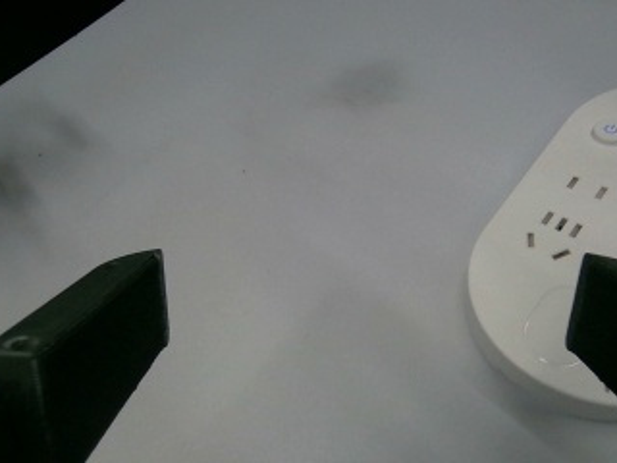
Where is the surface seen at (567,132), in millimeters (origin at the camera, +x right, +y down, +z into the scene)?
(133, -51, 209)

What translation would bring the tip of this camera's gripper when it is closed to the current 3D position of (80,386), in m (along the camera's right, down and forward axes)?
(-0.048, 0.017, -0.047)

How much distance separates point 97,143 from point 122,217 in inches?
4.24

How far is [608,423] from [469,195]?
0.127 meters

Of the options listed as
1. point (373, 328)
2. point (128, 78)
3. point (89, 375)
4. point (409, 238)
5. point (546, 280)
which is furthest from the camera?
point (128, 78)

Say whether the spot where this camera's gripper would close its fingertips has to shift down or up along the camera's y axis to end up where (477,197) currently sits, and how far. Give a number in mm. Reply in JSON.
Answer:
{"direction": "up", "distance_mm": 26}

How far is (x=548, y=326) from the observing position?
0.162 metres

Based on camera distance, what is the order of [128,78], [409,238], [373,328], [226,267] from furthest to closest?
[128,78] > [226,267] > [409,238] > [373,328]

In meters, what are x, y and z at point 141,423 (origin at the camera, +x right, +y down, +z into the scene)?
(-0.089, 0.103, 0.227)

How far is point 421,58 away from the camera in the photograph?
31.7 centimetres

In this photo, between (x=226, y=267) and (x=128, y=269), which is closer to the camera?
(x=128, y=269)

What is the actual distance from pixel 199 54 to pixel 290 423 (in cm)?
36.0

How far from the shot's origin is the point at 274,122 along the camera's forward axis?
32.8 centimetres

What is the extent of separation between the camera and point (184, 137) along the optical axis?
353mm

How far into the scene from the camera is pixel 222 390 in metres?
0.223

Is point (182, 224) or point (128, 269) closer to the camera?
point (128, 269)

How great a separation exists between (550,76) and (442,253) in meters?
0.151

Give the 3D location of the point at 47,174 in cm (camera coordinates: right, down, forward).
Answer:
(-23.5, -5.1, 38.4)

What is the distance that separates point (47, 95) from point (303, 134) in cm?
33.5

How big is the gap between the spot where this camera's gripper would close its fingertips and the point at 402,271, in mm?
123

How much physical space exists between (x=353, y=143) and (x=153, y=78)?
0.808 ft

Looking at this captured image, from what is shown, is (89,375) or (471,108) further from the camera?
(471,108)

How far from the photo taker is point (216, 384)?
0.740 feet

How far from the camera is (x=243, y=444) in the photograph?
0.671 ft

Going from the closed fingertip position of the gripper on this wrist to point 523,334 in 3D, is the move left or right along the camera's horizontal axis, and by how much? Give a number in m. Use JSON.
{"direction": "right", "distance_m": 0.073}

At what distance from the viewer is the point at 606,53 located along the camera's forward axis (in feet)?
0.872

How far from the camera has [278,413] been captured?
20.7 cm
